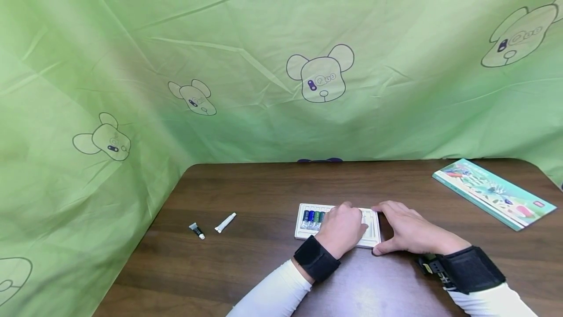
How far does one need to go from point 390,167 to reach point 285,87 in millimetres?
395

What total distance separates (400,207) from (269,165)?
0.397 m

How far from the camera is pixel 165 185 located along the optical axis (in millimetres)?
640

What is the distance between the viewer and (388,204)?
0.441 metres

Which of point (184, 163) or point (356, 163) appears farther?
point (184, 163)

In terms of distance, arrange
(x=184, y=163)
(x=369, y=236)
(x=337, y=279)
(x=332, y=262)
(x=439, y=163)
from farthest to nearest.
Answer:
(x=184, y=163)
(x=439, y=163)
(x=369, y=236)
(x=337, y=279)
(x=332, y=262)

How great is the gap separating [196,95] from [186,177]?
1.132 feet

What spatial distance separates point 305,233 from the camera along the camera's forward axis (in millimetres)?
475

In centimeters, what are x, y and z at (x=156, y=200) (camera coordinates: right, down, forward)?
(-35.6, 14.2, 60.0)

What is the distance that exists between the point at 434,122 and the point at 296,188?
0.377 m

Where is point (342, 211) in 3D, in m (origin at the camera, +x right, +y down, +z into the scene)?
(0.128, 0.119, 0.404)

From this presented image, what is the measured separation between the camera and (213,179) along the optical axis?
0.687 meters

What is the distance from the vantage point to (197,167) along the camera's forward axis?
75.2cm

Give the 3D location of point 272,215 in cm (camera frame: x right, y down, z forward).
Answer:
(-1.3, 17.3, 54.1)

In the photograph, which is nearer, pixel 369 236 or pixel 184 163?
pixel 369 236

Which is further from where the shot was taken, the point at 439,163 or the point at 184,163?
the point at 184,163

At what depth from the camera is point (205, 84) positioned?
0.468 meters

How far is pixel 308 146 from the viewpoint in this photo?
57.6 cm

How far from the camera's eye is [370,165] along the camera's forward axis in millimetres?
601

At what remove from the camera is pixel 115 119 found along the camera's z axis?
493 mm

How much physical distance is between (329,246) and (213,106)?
438 millimetres

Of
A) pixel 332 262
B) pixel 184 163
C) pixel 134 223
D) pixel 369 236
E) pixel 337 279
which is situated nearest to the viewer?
pixel 332 262

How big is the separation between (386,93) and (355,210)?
0.262 metres
